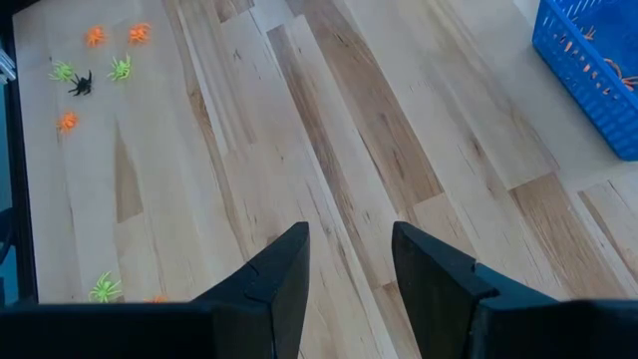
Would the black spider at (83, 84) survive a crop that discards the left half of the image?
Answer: no
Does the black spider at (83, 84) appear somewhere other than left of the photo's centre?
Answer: no
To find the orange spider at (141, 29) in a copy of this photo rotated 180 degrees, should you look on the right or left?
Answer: right
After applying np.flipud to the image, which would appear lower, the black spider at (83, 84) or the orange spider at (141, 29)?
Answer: the orange spider
